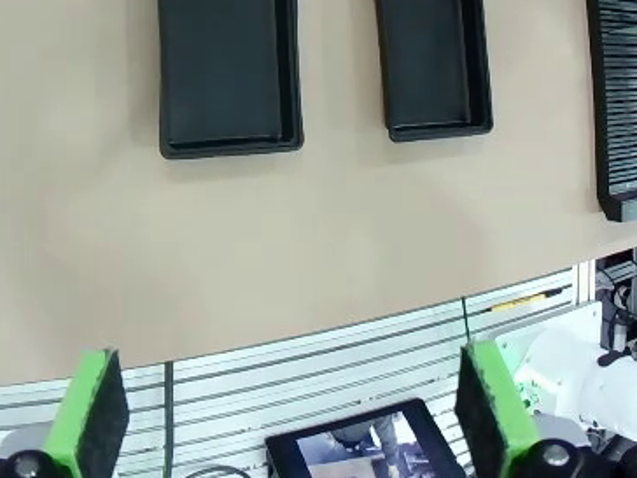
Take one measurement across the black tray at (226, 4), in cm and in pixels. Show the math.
Physical span ~ 13.0 cm
Edge pixels: (162, 56), (297, 52)
Span in the image = sqrt((297 - 162)**2 + (56 - 52)**2) = 135 px
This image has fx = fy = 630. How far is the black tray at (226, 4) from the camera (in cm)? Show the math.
Depth = focal length * physical span / span in the image = 630 * 13.0 / 135 = 60.7 cm
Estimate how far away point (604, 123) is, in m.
0.778
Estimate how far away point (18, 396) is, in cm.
67.1
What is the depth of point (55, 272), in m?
0.556
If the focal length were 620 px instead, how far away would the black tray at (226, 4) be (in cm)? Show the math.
Depth = focal length * physical span / span in the image = 620 * 13.0 / 135 = 59.7 cm
